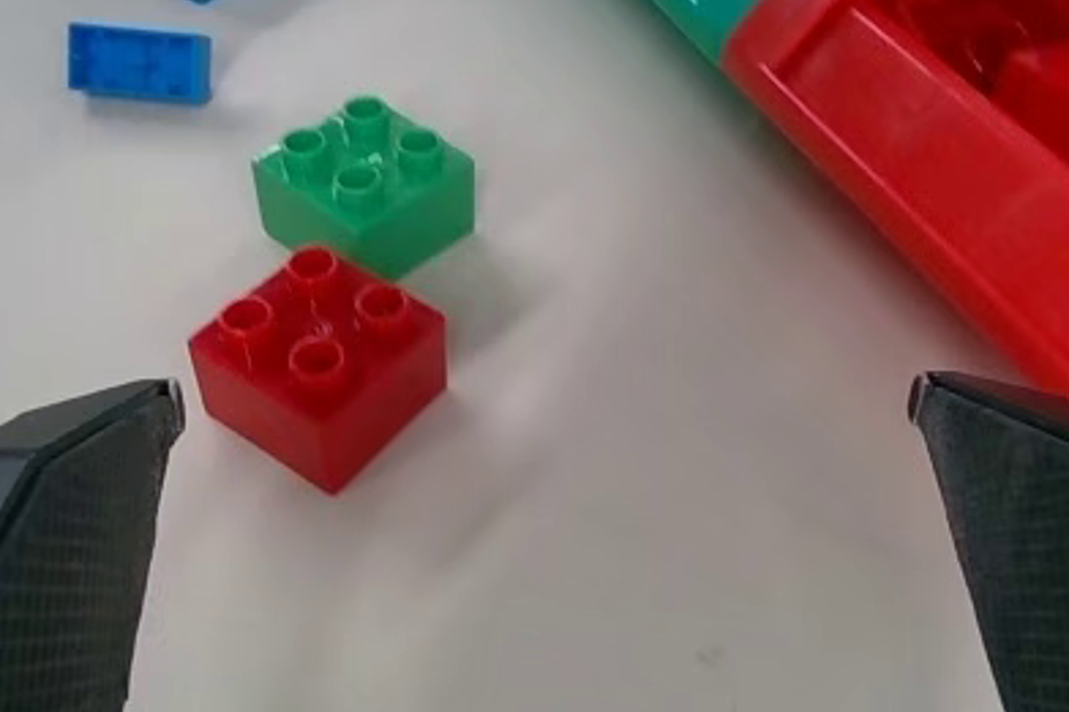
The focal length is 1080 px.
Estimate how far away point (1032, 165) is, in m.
0.17
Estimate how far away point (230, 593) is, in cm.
16.4
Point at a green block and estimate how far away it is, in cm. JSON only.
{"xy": [369, 186], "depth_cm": 20.0}
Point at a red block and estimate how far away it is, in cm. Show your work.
Location: (314, 364)
Endpoints: (246, 435), (394, 287)
Apparent span = √((394 − 246)² + (435 − 287)²) = 209 px
Physical span ≈ 3.5 cm
Depth = focal length × physical span / apparent span = 1080 × 3.5 / 209 = 18.1 cm
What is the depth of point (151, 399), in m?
0.10
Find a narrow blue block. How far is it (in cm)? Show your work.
Location: (115, 64)
Endpoints: (69, 58), (210, 71)
Apparent span = √((210 − 69)² + (71 − 58)²) = 142 px
Physical span ≈ 3.3 cm
Depth = focal length × physical span / apparent span = 1080 × 3.3 / 142 = 25.1 cm
